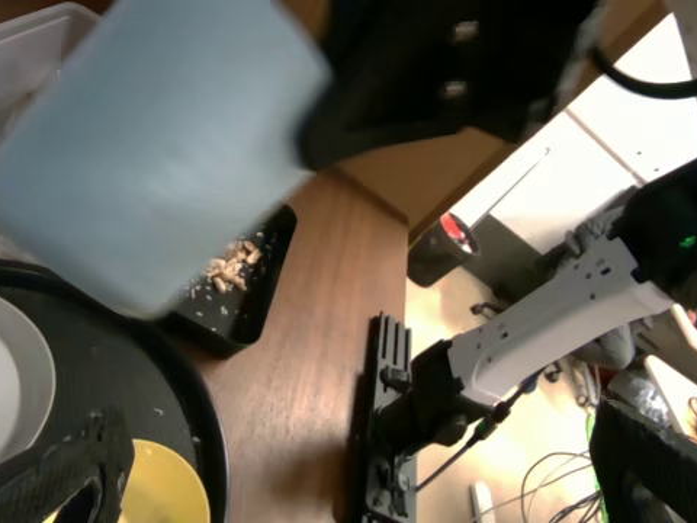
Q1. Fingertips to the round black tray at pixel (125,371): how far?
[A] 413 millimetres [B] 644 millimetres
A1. [A] 413 millimetres

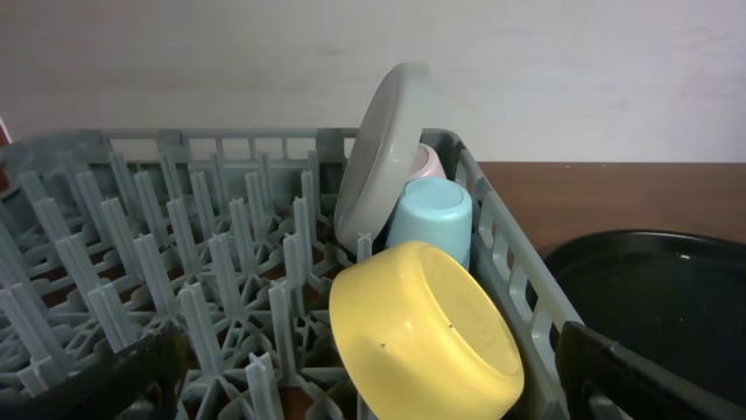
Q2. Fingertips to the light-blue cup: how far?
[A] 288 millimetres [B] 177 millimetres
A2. [B] 177 millimetres

